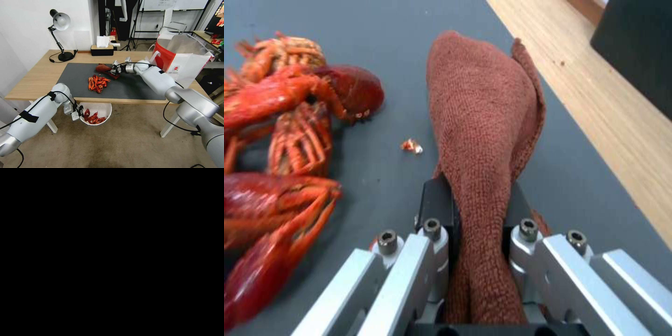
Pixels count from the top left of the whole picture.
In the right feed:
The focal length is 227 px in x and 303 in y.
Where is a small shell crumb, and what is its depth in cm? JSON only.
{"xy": [411, 147], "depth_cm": 17.2}
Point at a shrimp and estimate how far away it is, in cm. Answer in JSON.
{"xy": [280, 139], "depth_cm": 14.3}
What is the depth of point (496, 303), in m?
0.083
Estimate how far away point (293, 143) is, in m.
0.142
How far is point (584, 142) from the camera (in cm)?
22.1
